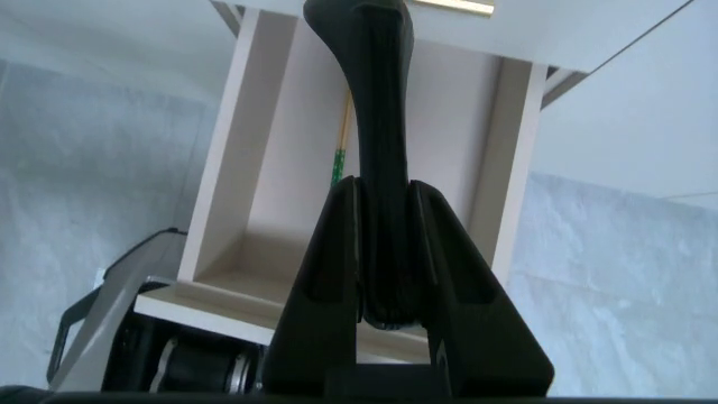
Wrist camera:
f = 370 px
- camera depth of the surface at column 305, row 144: 52 cm
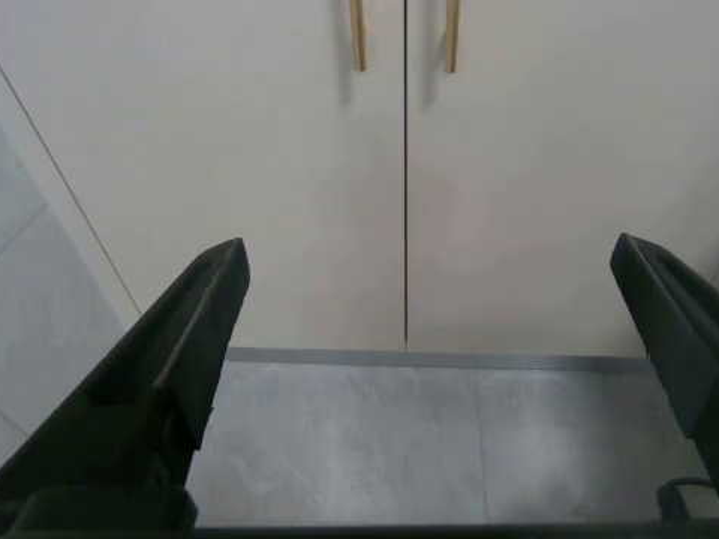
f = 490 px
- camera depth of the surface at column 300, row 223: 58 cm
